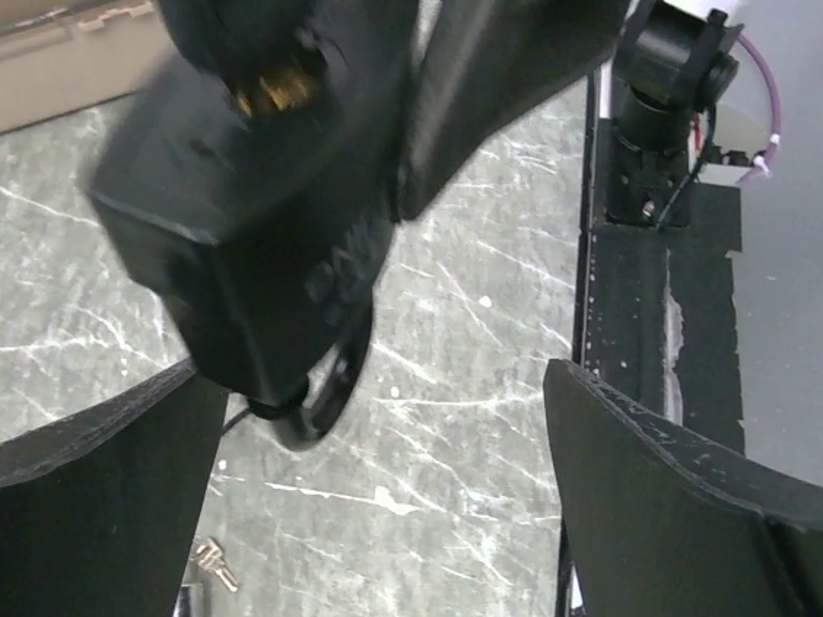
<question>How far apart sideways are the gripper tips and the key, and in what direction?</question>
<answer>Left by 5.5 in</answer>
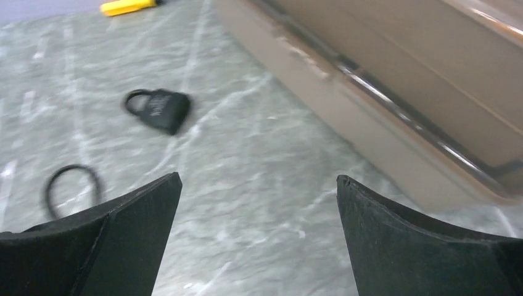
<question>How far apart sideways are the gripper tips and the black padlock, and in what direction?</question>
<answer>Left by 4.9 in</answer>
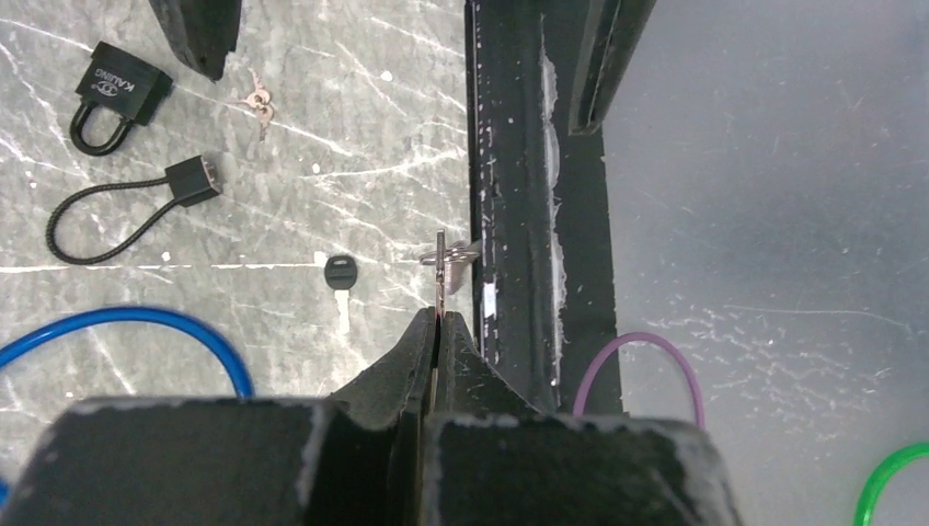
<question>How far apart sideways are the gripper tips and the black padlock seen at (x=124, y=84), and in what direction?</question>
<answer>Left by 10.7 in</answer>
